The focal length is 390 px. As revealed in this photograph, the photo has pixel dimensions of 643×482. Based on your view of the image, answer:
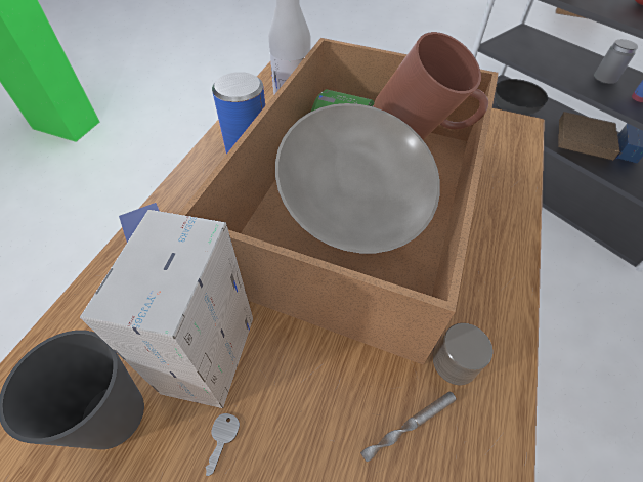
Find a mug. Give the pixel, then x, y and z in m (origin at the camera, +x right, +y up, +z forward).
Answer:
[428,95], at (0.118, 0.160, 0.424)

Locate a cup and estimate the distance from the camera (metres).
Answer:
(71, 394), 0.361 metres

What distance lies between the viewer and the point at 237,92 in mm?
486

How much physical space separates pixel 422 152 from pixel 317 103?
0.19m

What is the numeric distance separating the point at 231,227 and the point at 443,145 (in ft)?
1.16

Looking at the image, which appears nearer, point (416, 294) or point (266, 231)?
point (416, 294)

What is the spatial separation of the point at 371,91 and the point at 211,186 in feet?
1.10

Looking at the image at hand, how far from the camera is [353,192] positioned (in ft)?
1.39

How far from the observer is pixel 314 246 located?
49.5cm

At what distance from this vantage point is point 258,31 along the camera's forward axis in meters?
2.38

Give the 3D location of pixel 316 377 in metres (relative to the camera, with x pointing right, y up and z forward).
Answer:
(-0.005, -0.135, 0.405)

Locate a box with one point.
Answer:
(176, 307)

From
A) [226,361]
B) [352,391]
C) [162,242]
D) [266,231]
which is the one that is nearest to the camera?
[162,242]

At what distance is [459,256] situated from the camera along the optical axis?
13.66 inches

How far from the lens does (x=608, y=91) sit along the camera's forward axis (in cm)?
122.9

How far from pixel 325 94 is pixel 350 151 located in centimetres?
15.1

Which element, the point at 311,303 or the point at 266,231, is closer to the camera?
the point at 311,303

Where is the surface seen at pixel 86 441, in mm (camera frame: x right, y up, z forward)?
(-180, -153, 314)

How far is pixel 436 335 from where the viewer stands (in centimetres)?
35.5

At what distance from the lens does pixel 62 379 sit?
0.35m
